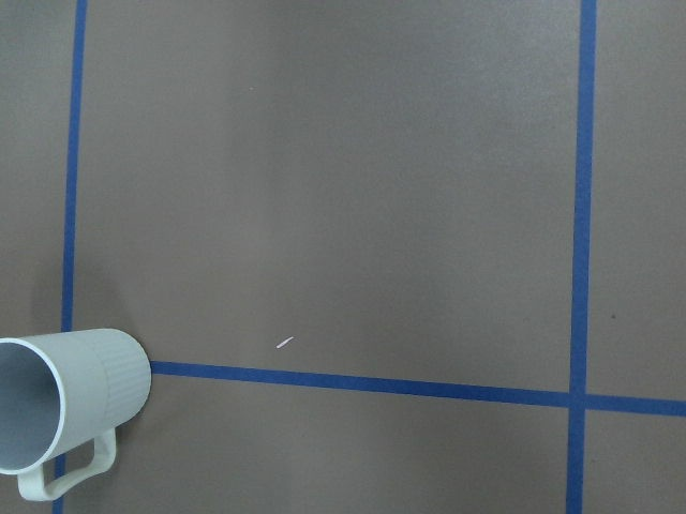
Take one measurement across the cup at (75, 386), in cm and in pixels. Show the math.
Actual span ~ 10.6 cm
Edge pixels: (75, 332), (75, 484)
Span in the image = 484 - 332 = 152 px
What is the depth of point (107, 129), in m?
0.408
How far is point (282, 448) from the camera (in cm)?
36.8
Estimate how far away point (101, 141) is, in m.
0.409
